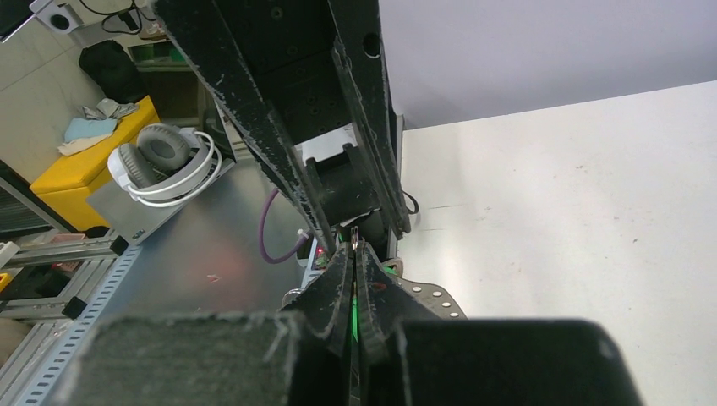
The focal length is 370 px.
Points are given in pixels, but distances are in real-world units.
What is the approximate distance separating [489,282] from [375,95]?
334mm

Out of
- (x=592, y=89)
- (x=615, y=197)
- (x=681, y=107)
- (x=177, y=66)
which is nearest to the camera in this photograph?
(x=615, y=197)

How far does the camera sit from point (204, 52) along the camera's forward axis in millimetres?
126

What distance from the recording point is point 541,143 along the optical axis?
0.558 m

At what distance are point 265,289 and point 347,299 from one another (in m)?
0.443

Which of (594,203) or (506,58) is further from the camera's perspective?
(506,58)

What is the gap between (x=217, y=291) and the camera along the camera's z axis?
522 millimetres

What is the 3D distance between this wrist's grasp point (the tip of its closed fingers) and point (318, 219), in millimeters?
21

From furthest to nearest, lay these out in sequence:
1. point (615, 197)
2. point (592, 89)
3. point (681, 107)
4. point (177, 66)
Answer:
point (177, 66) → point (592, 89) → point (681, 107) → point (615, 197)

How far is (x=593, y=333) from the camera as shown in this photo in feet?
0.107

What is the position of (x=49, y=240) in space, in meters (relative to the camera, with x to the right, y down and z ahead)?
(-1.971, 0.219, 2.299)

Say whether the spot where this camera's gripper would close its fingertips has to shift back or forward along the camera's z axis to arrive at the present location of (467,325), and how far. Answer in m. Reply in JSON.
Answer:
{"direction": "back", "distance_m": 0.116}

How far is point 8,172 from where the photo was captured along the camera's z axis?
200.6 cm

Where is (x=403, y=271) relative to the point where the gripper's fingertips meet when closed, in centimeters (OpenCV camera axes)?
(5.7, 6.5, 31.1)

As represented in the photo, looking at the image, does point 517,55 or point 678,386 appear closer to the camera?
point 678,386

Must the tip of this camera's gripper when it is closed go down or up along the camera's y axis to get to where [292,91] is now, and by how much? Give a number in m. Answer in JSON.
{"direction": "up", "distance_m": 0.068}

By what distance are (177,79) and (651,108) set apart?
34.82 inches

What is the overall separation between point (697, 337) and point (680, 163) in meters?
0.246

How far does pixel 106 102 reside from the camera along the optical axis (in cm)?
245.5

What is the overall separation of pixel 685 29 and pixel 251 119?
727mm

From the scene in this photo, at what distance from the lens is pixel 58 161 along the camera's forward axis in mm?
2208

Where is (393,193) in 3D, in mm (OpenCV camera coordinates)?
(14, -5, 153)

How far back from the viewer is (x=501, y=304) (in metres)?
0.394

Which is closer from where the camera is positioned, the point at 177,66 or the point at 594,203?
the point at 594,203

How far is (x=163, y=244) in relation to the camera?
2.074ft

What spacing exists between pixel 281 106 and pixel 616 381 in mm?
155

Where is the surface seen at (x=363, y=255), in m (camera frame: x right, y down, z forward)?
(0.002, 0.017, 0.124)
